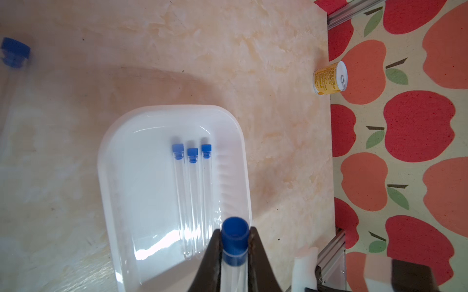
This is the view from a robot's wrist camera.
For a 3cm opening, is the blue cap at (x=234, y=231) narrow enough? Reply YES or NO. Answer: YES.
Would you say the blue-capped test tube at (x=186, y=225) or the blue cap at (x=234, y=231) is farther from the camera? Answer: The blue-capped test tube.
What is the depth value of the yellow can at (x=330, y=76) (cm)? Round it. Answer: 44cm.
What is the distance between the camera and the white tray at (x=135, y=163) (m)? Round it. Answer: 0.21m.
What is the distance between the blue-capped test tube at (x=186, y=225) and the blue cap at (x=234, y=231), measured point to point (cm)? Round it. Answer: 19cm.
